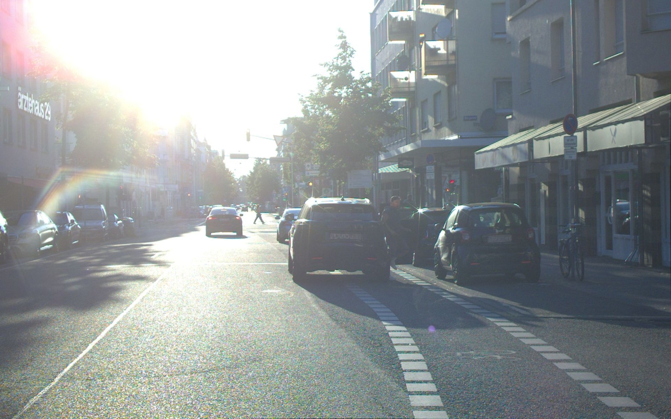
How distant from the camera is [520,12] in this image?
39.4 meters

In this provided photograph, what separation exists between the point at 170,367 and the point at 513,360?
11.3ft

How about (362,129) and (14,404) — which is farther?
(362,129)

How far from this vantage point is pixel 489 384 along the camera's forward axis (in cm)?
1039

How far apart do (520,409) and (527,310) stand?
8.99 metres

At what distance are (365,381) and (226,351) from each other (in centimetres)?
236

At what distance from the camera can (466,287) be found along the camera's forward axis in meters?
22.6

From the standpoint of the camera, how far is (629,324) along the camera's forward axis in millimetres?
15894

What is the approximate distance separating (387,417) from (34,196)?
54.1 meters

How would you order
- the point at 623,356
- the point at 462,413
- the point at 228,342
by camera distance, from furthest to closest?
1. the point at 228,342
2. the point at 623,356
3. the point at 462,413

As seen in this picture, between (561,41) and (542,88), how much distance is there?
253 centimetres

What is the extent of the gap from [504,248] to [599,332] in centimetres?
793

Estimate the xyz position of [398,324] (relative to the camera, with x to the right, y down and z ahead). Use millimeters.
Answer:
(852, 1549, 15599)

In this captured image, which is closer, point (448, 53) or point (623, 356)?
point (623, 356)

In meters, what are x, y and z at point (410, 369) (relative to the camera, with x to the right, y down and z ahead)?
(0.73, 1.55, 11.37)

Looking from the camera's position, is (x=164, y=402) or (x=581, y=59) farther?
(x=581, y=59)

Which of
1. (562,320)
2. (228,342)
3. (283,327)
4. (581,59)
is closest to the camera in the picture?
(228,342)

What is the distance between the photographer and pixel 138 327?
15.0m

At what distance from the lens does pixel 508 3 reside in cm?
4867

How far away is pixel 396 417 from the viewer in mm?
8800

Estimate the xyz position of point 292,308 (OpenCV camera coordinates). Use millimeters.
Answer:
(-609, 1521, 17830)

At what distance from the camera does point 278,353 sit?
12.4 metres

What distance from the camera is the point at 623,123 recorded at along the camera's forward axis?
79.8ft
